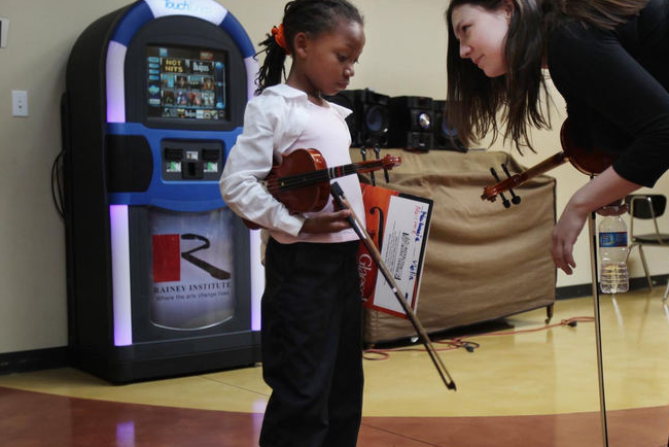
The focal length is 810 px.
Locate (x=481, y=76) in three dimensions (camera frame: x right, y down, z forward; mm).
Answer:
(325, -324, 1794)

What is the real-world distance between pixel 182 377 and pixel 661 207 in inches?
161

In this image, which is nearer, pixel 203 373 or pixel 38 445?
pixel 38 445

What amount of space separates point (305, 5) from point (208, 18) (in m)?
2.08

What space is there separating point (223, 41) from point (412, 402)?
1.90m

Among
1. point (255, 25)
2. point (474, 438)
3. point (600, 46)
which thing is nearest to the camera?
point (600, 46)

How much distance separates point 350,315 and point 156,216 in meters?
2.03

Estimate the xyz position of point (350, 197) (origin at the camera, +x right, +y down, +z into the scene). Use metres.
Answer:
(0.04, -0.06, 1.91)

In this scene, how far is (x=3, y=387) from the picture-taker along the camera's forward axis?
3555 millimetres

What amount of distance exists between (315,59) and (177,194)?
200 centimetres

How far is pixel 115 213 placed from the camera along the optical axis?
3.56m

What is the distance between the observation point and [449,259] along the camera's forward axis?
4493 millimetres

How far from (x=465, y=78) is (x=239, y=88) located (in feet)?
7.42

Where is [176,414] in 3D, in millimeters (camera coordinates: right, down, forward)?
(-601, 727, 3052)

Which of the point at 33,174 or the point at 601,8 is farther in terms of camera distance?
the point at 33,174

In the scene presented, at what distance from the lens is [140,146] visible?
141 inches

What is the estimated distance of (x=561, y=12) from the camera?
5.16 feet

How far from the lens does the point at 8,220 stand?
12.7ft

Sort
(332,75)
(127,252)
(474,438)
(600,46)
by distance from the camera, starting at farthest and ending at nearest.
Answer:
(127,252), (474,438), (332,75), (600,46)

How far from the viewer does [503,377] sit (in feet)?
11.8

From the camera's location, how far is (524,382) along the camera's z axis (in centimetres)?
348

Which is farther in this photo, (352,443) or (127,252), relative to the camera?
(127,252)

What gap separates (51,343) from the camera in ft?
13.0
